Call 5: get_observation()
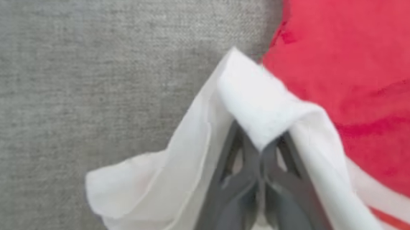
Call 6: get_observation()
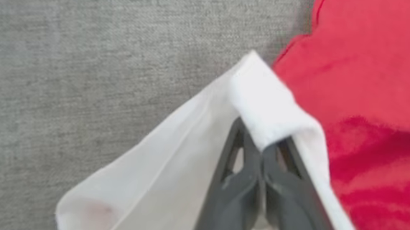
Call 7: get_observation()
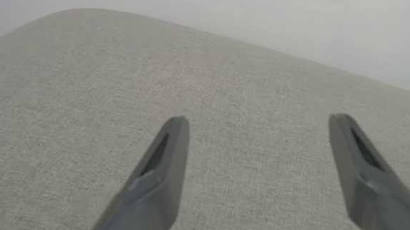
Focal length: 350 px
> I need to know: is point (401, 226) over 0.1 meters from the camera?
no
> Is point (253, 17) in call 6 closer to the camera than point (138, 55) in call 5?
no
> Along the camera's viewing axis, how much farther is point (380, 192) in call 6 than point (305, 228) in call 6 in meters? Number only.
0.052
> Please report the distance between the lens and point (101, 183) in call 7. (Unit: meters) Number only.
0.254
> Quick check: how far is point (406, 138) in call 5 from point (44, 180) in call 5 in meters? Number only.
0.113
